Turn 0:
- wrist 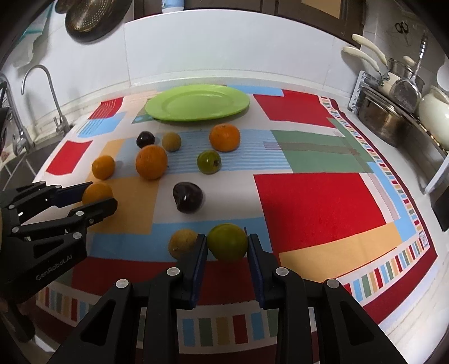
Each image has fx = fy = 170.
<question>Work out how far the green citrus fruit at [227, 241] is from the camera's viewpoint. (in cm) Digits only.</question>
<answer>10.2</answer>
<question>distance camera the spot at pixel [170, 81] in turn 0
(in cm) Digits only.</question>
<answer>37.4</answer>
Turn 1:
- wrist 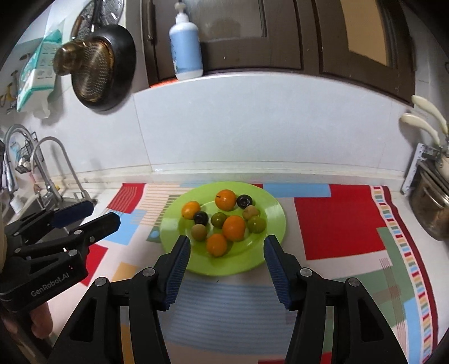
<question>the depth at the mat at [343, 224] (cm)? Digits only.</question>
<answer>27.2</answer>
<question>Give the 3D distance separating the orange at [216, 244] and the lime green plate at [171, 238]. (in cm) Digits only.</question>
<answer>8.4</answer>
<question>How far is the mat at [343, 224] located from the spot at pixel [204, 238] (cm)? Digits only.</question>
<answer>25.7</answer>
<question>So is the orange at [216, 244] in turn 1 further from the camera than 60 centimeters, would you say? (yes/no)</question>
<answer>No</answer>
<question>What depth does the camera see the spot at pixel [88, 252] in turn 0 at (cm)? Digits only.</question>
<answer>12.9</answer>
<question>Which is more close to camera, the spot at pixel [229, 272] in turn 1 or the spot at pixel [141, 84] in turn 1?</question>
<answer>spot at pixel [229, 272] in turn 1</answer>
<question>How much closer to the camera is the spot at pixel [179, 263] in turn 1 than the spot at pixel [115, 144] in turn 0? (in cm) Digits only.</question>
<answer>15.6</answer>
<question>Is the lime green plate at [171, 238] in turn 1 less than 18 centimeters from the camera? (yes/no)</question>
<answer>No</answer>
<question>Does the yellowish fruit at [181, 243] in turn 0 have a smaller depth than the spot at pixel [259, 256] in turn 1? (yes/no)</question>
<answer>Yes</answer>
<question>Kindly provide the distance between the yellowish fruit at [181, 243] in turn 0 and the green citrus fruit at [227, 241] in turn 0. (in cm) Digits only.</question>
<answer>4.2</answer>
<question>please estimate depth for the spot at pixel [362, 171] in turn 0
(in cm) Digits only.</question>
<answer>23.1</answer>
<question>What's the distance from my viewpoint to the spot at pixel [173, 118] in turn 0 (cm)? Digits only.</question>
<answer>26.1</answer>
